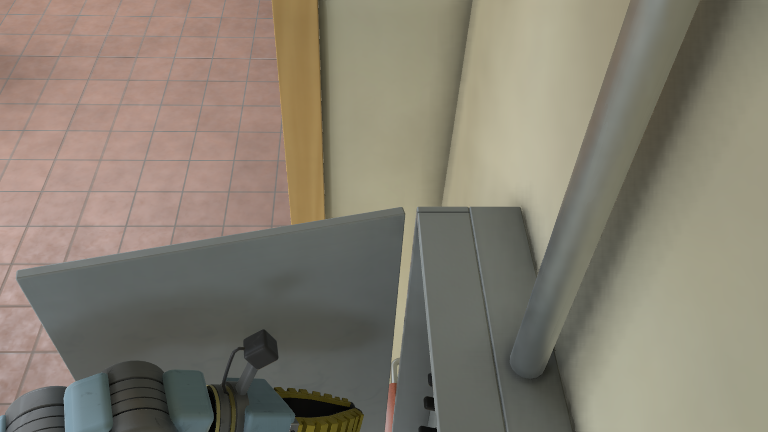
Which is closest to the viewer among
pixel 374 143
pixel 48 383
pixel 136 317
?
pixel 136 317

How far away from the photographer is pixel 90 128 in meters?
3.257

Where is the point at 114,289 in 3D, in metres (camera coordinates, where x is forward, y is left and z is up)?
(0.613, 0.241, -0.066)

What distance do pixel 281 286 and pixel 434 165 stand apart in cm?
52.1

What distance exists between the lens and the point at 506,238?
62.5 cm

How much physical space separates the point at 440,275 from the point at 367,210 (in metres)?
0.624

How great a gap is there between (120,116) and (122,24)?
0.821 meters

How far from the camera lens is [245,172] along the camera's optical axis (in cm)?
310.0

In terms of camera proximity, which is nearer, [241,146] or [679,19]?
[679,19]

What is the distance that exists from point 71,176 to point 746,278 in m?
3.155

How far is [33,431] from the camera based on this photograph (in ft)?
1.800

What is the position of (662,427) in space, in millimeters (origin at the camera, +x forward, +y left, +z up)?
(367, -149, -113)

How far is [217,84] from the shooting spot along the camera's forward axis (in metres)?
3.525

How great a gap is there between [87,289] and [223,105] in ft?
9.597

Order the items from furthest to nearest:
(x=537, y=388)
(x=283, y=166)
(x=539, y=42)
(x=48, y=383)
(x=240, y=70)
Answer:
(x=240, y=70), (x=283, y=166), (x=48, y=383), (x=539, y=42), (x=537, y=388)

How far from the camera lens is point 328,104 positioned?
3.389 ft

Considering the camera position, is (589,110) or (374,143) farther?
(374,143)

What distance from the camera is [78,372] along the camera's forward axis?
0.689 m

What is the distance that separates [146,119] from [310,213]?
2402 mm

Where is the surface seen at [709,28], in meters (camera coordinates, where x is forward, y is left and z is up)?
(0.319, -0.151, 0.087)

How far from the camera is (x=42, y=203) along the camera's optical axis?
9.588 feet

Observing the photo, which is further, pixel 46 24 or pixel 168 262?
pixel 46 24

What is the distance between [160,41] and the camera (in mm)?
3761
